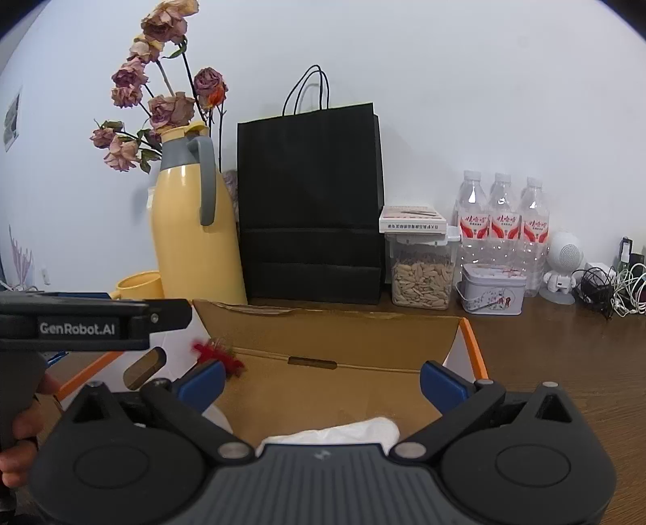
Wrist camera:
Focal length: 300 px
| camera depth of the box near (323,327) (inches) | 12.8 |
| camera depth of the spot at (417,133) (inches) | 19.1 |
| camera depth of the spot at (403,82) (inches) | 17.8 |
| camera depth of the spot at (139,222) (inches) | 29.0 |
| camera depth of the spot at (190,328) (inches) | 13.9 |
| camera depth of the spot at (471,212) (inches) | 18.7 |
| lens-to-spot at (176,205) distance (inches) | 15.0 |
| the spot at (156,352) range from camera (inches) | 11.6 |
